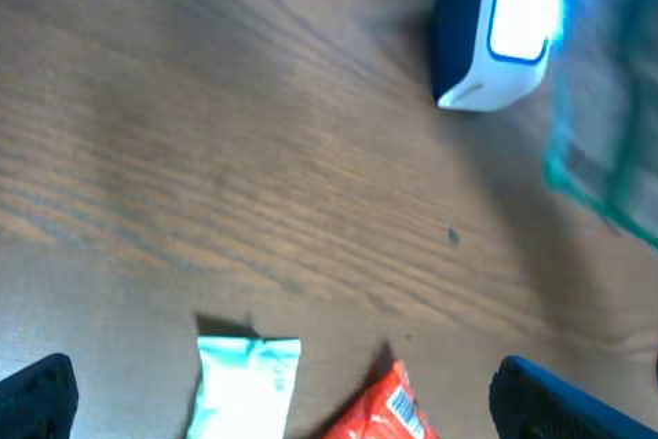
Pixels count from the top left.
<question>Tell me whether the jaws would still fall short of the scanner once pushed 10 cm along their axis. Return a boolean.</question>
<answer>True</answer>
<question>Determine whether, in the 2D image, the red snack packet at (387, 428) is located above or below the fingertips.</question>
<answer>Below.</answer>
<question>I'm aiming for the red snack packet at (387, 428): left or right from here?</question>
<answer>Right.</answer>
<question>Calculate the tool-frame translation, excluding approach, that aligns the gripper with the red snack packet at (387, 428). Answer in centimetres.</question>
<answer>Right: 8.3 cm / down: 22.2 cm.</answer>
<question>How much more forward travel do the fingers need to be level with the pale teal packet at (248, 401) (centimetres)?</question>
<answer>14.5 cm.</answer>
